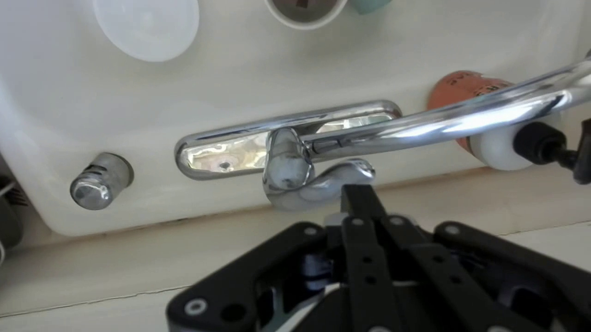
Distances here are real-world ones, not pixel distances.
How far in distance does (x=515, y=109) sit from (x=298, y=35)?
0.352 metres

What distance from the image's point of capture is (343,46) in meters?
0.511

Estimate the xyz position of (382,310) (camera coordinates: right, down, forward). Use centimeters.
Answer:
(1.9, 3.2, 7.5)

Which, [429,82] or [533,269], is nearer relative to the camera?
[533,269]

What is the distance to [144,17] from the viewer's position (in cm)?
47.3

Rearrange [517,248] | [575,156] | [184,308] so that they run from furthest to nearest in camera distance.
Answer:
[575,156]
[517,248]
[184,308]

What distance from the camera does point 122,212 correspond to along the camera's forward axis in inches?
16.22

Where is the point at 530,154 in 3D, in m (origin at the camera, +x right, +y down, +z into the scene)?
(0.168, -0.010, 0.245)

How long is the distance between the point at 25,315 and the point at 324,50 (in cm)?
49.9

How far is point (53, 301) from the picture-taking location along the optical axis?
0.375 m

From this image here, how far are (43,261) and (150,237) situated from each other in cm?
13.1

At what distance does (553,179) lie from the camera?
0.438m

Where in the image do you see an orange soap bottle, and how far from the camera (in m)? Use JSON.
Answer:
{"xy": [455, 89], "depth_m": 0.321}

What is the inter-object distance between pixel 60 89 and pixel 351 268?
1.475ft

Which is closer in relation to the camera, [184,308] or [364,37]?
[184,308]

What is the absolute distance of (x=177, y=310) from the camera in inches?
3.24

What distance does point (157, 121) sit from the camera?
1.251ft

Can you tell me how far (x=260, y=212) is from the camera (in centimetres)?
42.7
